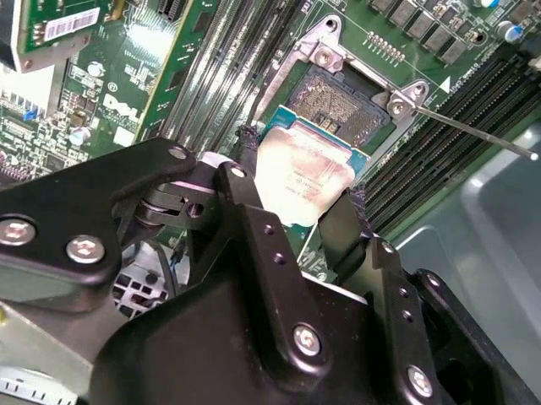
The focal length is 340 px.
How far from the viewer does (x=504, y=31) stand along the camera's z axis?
0.489 ft

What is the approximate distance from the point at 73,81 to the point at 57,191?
14.6cm

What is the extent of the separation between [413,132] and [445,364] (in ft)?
0.42

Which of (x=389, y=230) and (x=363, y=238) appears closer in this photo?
(x=363, y=238)

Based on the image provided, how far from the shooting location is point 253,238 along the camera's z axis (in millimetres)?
79

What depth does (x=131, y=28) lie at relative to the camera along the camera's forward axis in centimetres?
16.4

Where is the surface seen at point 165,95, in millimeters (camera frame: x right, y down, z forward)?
(-51, -51, 163)

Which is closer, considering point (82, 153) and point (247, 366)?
point (247, 366)

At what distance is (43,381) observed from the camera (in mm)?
234

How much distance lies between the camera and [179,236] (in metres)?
0.25

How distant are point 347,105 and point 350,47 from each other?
28 millimetres

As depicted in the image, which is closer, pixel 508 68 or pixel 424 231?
pixel 508 68

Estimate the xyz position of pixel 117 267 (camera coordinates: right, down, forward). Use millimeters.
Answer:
(-29, 13, 63)

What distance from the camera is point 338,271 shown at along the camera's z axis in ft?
0.43

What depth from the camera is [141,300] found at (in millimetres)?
287

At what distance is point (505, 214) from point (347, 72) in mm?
109

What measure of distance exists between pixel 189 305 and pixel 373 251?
7.2 cm

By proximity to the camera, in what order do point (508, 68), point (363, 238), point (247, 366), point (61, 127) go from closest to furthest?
point (247, 366) → point (363, 238) → point (508, 68) → point (61, 127)

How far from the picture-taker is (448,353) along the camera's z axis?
9.4 centimetres

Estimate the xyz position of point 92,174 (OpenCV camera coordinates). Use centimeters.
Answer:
(-4.2, -0.6, 7.9)

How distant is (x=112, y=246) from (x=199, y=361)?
27mm

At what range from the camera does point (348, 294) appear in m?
0.09

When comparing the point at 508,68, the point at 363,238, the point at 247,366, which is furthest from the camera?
the point at 508,68
